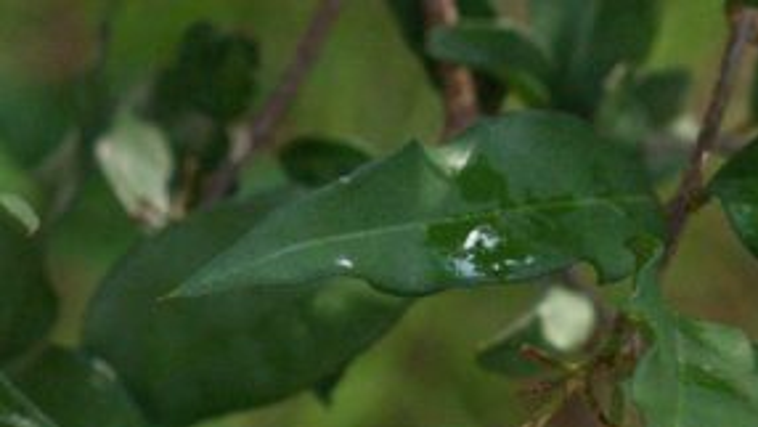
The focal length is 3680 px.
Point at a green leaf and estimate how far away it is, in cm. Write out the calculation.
Position in the image: (459, 213)
Endpoints: (178, 293), (645, 181)
Span in the image = sqrt((645 - 178)**2 + (293 - 181)**2) = 480 px
True span ~ 3.4 cm
Depth = focal length * true span / span in the image = 3680 * 3.4 / 480 = 26.1 cm
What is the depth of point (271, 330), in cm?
29.9
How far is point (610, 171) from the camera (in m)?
0.277
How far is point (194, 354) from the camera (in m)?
0.303
